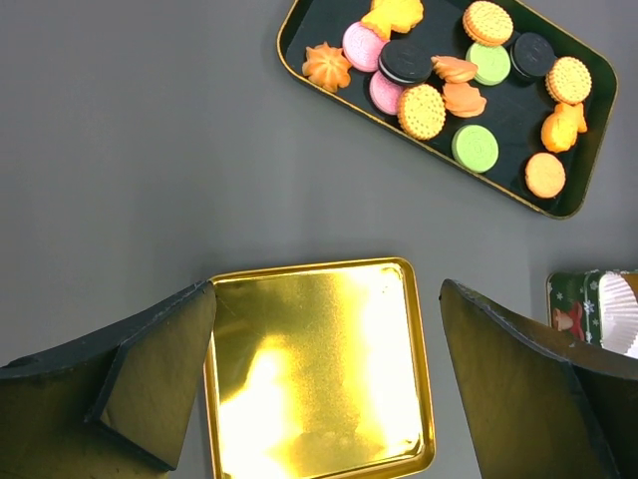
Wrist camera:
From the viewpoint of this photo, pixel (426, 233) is 0.348 m away.
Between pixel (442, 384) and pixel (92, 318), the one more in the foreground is pixel (92, 318).
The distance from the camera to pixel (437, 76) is 0.358 m.
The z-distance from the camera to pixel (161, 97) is 0.307 m.
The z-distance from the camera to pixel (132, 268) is 0.291 m.
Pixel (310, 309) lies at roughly 0.317 m from the camera.
